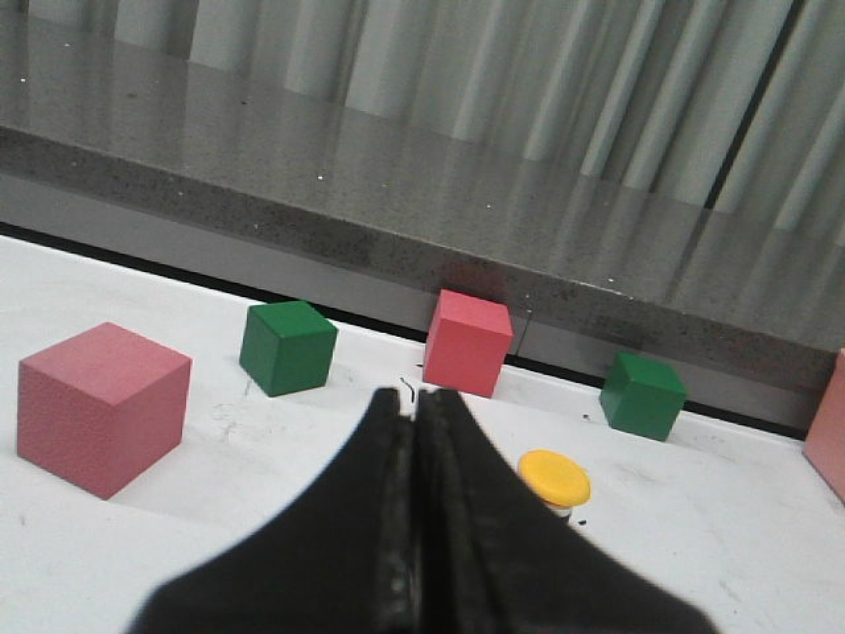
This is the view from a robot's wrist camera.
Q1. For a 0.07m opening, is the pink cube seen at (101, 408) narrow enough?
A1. no

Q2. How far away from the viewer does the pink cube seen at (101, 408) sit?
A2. Roughly 0.317m.

